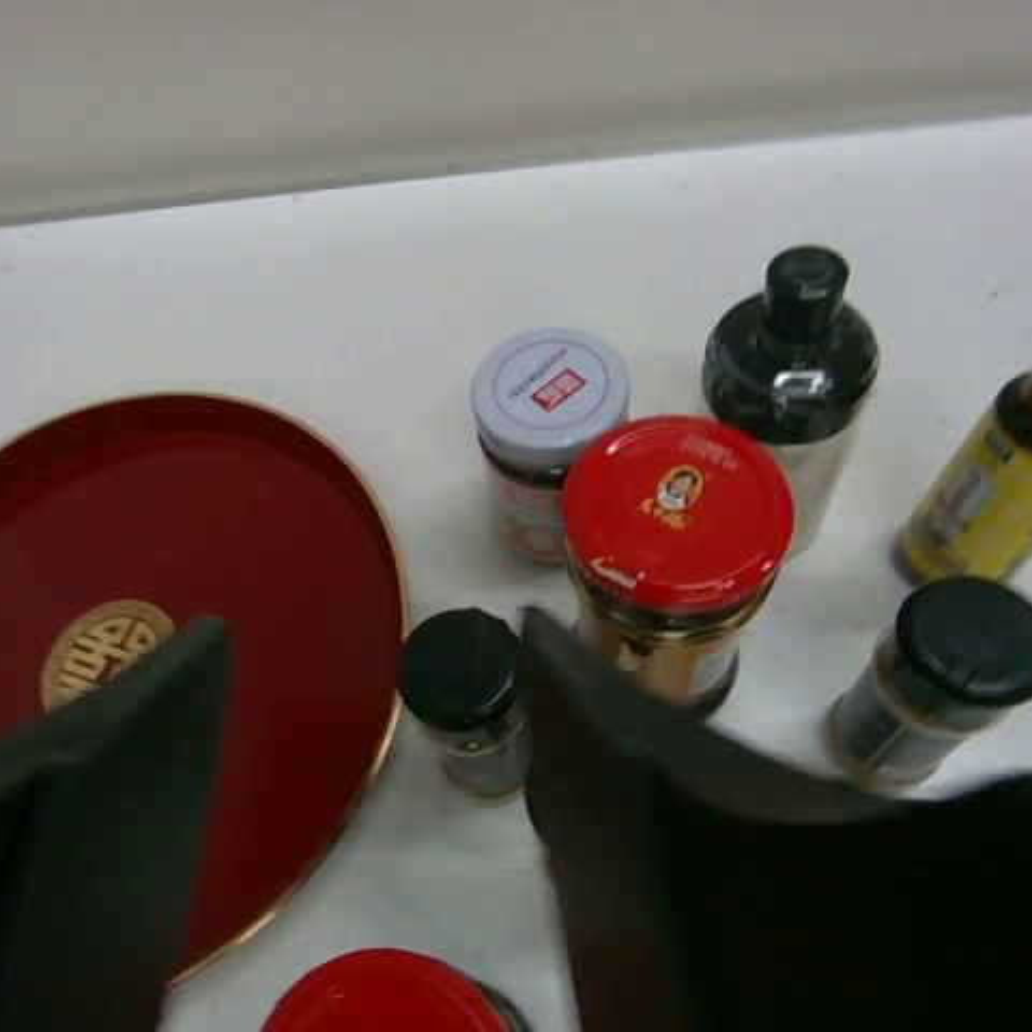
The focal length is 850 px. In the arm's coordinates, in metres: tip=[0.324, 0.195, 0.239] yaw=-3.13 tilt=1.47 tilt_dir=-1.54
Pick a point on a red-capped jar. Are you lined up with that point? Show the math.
Red-capped jar: pixel (676, 504)
Going straight down, the gripper lands at: (504, 885)
Offset right in the image: about 0.071 m
Offset up in the image: about 0.075 m
Image right, in the arm's axes = (cos(yaw), sin(yaw)) = (cos(-3.13), sin(-3.13)) = (-1.000, -0.012)
Image up, in the arm's axes = (-sin(yaw), cos(yaw)) = (0.012, -1.000)
Move = offset right * image right + offset up * image up = 0.071 * (-1.000, -0.012) + 0.075 * (0.012, -1.000) = (-0.070, -0.076) m
Goal = tip + move = (0.324, 0.195) + (-0.070, -0.076) = (0.254, 0.119) m
Distance to move = sqrt((-0.070)^2 + (-0.076)^2) = 0.103 m
Lined up (within 0.02 m)? 0.103 >= 0.02, so no
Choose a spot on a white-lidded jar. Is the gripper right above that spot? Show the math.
White-lidded jar: pixel (551, 388)
Going straight down, the gripper lands at: (504, 885)
Offset right in the image: about 0.042 m
Offset up in the image: about 0.161 m
Image right, in the arm's axes = (cos(yaw), sin(yaw)) = (cos(-3.13), sin(-3.13)) = (-1.000, -0.012)
Image up, in the arm's axes = (-sin(yaw), cos(yaw)) = (0.012, -1.000)
Move = offset right * image right + offset up * image up = 0.042 * (-1.000, -0.012) + 0.161 * (0.012, -1.000) = (-0.040, -0.162) m
Goal = tip + move = (0.324, 0.195) + (-0.040, -0.162) = (0.284, 0.033) m
Distance to move = sqrt((-0.040)^2 + (-0.162)^2) = 0.167 m
Lined up (within 0.02 m)? 0.167 >= 0.02, so no
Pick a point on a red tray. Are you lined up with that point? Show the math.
Red tray: pixel (140, 517)
Going straight down, the gripper lands at: (504, 885)
Offset right in the image: about -0.178 m
Offset up in the image: about 0.190 m
Image right, in the arm's axes = (cos(yaw), sin(yaw)) = (cos(-3.13), sin(-3.13)) = (-1.000, -0.012)
Image up, in the arm's axes = (-sin(yaw), cos(yaw)) = (0.012, -1.000)
Move = offset right * image right + offset up * image up = -0.178 * (-1.000, -0.012) + 0.190 * (0.012, -1.000) = (0.180, -0.188) m
Goal = tip + move = (0.324, 0.195) + (0.180, -0.188) = (0.504, 0.007) m
Distance to move = sqrt(0.180^2 + (-0.188)^2) = 0.260 m
Lined up (within 0.02 m)? 0.260 >= 0.02, so no
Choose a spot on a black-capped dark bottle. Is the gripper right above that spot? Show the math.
Black-capped dark bottle: pixel (790, 366)
Going straight down, the gripper lands at: (504, 885)
Offset right in the image: about 0.122 m
Offset up in the image: about 0.139 m
Image right, in the arm's axes = (cos(yaw), sin(yaw)) = (cos(-3.13), sin(-3.13)) = (-1.000, -0.012)
Image up, in the arm's axes = (-sin(yaw), cos(yaw)) = (0.012, -1.000)
Move = offset right * image right + offset up * image up = 0.122 * (-1.000, -0.012) + 0.139 * (0.012, -1.000) = (-0.120, -0.140) m
Goal = tip + move = (0.324, 0.195) + (-0.120, -0.140) = (0.204, 0.055) m
Distance to move = sqrt((-0.120)^2 + (-0.140)^2) = 0.184 m
Lined up (within 0.02 m)? 0.184 >= 0.02, so no
